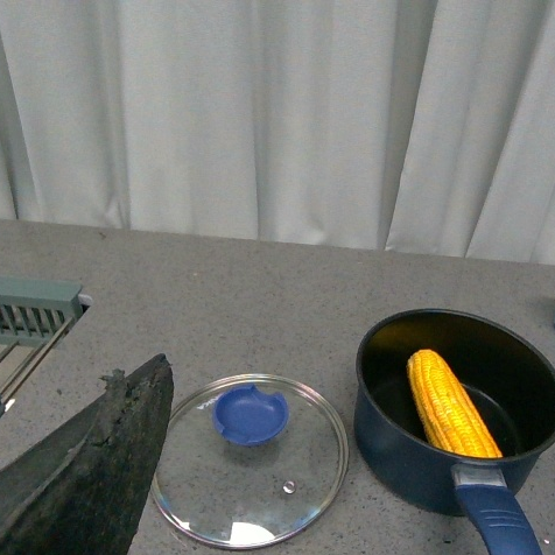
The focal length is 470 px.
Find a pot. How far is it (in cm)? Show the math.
Pixel: (511, 381)
Opposite edges: (440, 512), (472, 314)
Size in the image = √((472 - 440)² + (512 - 314)²) = 201 px
True size ≈ 17.9 cm
Distance = focal length · true size / size in the image = 470 · 17.9 / 201 = 41.9 cm
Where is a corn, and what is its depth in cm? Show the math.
Pixel: (449, 414)
Opposite edges: (424, 424), (469, 398)
Size in the image = √((469 - 424)² + (424 - 398)²) = 52 px
True size ≈ 4.5 cm
Distance = focal length · true size / size in the image = 470 · 4.5 / 52 = 40.7 cm
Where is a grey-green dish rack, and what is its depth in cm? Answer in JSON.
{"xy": [6, 320], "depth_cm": 61.2}
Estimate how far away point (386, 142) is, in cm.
62.3
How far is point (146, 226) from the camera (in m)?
0.735
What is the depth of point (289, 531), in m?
0.346
